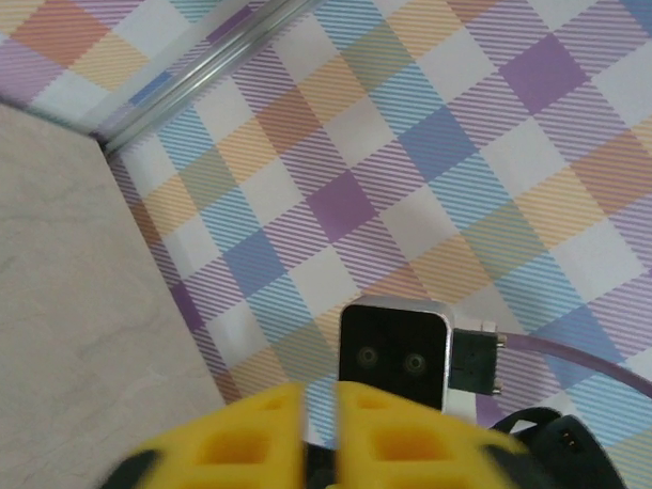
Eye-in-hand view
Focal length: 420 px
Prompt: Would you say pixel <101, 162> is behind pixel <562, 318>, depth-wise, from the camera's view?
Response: Yes

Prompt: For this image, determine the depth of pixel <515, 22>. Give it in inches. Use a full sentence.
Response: In this image, the depth of pixel <515, 22> is roughly 24.6 inches.

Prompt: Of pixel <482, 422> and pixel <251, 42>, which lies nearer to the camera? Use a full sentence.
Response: Pixel <482, 422> and pixel <251, 42> differ in depth, and the closer of them is pixel <482, 422>.

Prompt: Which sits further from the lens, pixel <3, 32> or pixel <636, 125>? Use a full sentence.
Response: Of pixel <636, 125> and pixel <3, 32>, the more distant from the viewpoint is pixel <636, 125>.

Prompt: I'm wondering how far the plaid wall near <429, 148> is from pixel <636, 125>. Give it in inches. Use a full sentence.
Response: Measured in 3D, the distance from pixel <636, 125> to the plaid wall near <429, 148> is 10.8 inches.

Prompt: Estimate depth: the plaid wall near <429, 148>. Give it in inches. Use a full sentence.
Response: The plaid wall near <429, 148> is at a depth of 25.5 inches.

